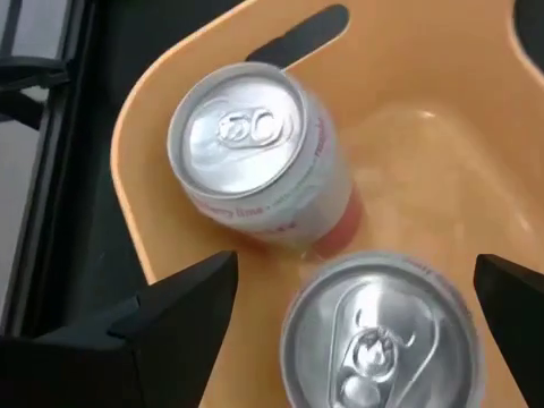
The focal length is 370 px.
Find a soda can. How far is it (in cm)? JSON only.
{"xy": [381, 350], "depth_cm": 10.5}
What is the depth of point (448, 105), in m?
0.237
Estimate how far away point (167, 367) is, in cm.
6.8
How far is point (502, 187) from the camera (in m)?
0.221
